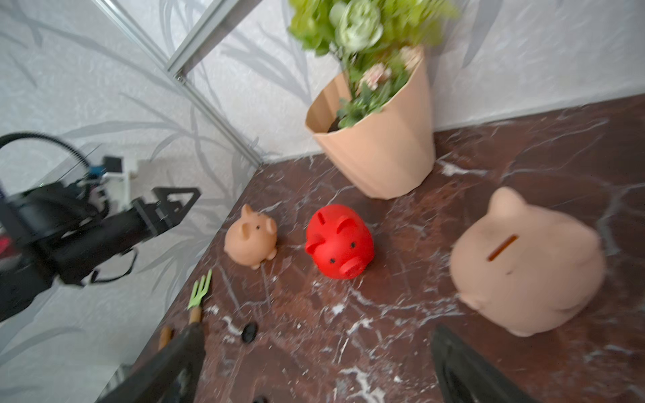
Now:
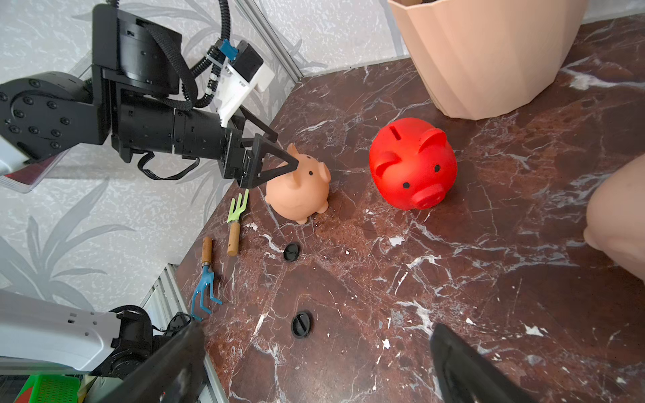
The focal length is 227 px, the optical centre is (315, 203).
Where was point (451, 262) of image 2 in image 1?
[380, 324]
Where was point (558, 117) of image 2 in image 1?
[439, 195]
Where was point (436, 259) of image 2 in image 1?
[369, 322]
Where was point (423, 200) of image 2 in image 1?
[348, 271]
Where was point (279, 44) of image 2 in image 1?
[240, 140]
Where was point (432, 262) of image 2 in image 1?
[366, 325]
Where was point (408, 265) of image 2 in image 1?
[348, 331]
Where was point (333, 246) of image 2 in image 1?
[286, 321]
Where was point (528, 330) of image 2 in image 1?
hidden
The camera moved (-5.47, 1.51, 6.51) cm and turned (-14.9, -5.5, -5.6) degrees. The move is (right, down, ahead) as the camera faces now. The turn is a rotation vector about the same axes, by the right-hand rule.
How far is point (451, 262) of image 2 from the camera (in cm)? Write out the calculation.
Same point in image 1: (380, 324)
Lens distortion: small, but non-square pixels can throw off triangulation
Depth by eye ~ 27.7 cm
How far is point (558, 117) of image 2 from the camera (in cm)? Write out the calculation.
Same point in image 1: (439, 195)
Lens distortion: small
Without the rotation = (439, 195) rotated by (14.9, 5.5, 5.6) degrees = (478, 146)
Parallax in x = 478 - 558 = -80 px
Pixels from centre = 478 - 315 = 163 px
Depth = (focal length * move right - pixels from centre * move ahead) / parallax = (227 * (-5.47) - 163 * 6.51) / (-80) = (-1241.69 - 1061.13) / (-80) = -2302.82 / (-80) = 28.8 cm
